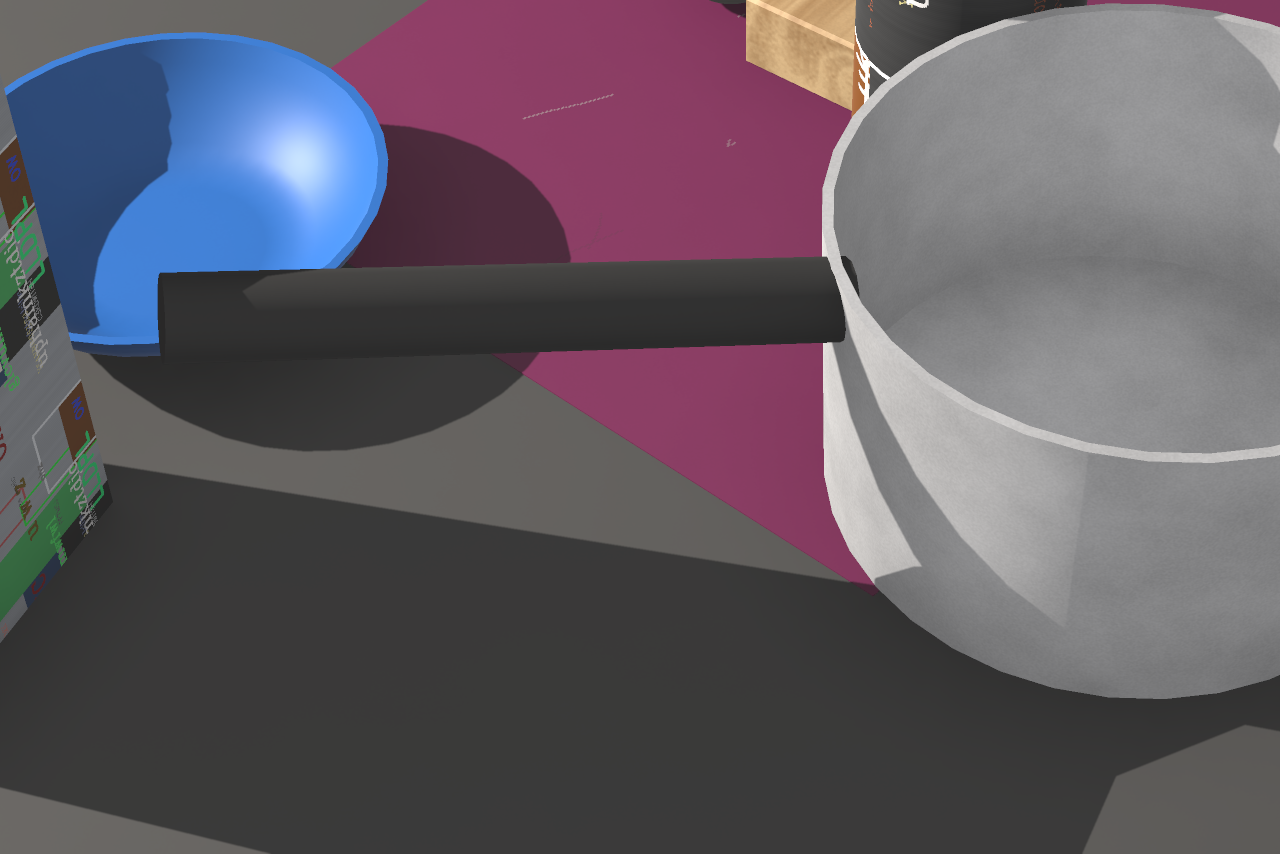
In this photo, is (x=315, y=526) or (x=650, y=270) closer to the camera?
(x=650, y=270)

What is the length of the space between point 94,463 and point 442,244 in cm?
13.9

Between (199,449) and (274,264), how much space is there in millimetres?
73

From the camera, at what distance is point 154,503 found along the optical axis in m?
0.760

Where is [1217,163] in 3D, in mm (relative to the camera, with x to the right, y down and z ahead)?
(165, -75, 774)

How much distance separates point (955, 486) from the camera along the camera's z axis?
2.195ft

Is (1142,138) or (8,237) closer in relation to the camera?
(8,237)

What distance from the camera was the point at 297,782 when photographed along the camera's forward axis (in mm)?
694

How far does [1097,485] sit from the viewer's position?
0.643m

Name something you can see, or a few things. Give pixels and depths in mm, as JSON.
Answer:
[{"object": "bowl", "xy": [189, 171], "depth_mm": 847}]

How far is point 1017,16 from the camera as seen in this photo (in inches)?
29.35

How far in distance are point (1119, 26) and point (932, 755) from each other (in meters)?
0.210

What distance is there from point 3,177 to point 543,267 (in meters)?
0.133

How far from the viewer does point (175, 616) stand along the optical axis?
73.2 cm

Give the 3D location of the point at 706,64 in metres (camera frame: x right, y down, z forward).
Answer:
(0.022, -0.118, 0.881)

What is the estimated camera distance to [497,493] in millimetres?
759

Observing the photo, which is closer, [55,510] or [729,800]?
[729,800]

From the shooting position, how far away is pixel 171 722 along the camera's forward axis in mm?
708
